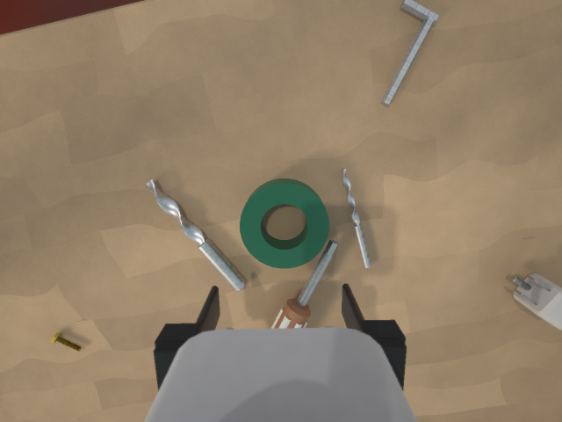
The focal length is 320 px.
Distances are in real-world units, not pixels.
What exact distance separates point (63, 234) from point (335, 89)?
0.721ft

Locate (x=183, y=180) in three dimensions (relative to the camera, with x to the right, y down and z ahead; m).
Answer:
(-0.069, -0.021, 0.225)

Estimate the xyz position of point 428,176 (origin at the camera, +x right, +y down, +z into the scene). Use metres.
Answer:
(0.103, -0.024, 0.224)

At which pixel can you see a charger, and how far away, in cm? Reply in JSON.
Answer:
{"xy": [540, 297], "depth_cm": 22.3}

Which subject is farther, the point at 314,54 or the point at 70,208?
the point at 70,208

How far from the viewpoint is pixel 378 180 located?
0.224 m

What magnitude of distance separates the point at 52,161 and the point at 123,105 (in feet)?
0.215

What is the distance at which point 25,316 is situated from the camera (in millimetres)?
254

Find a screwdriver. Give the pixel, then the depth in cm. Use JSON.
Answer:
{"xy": [299, 307], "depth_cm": 23.2}

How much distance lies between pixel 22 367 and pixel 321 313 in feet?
0.827

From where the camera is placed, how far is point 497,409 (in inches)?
10.84

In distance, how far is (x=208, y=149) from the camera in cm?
21.9

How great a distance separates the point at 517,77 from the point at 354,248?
153mm

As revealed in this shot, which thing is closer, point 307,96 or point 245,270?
point 307,96

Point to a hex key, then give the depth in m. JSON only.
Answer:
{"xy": [414, 47], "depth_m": 0.197}

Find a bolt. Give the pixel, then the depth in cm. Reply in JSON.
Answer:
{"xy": [65, 342], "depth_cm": 25.4}

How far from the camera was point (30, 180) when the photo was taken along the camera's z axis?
0.225 meters

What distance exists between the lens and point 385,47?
203 mm

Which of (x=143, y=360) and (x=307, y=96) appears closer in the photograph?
(x=307, y=96)

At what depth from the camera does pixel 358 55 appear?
204 mm

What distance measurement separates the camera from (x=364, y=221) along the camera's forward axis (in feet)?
0.762
